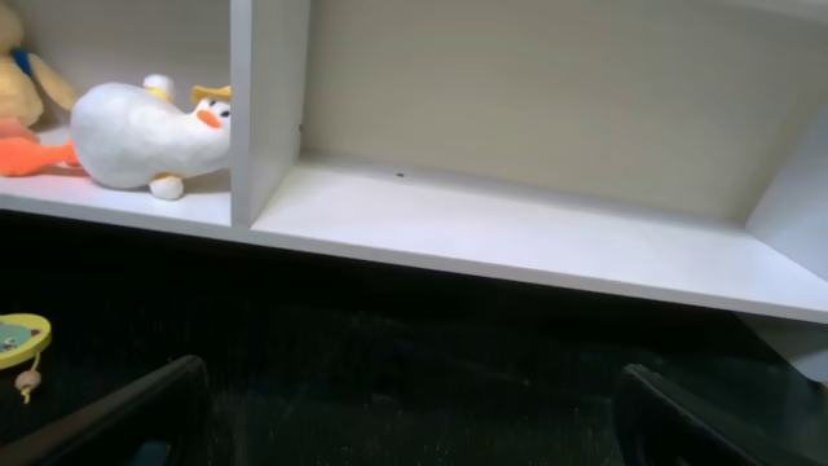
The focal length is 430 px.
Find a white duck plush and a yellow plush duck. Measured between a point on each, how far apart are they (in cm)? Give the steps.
White duck plush: pixel (148, 144), depth ≈ 30.4 cm
Yellow plush duck: pixel (23, 69), depth ≈ 37.7 cm
Offset across the image ≈ 17.7 cm
Depth offset = 37.7 - 30.4 = 7.3 cm
Total distance = sqrt(offset across the image^2 + depth offset^2) = sqrt(17.7^2 + 7.3^2) = 19.1 cm
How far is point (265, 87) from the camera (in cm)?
30.0
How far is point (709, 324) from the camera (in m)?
0.46
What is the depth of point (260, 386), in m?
0.29
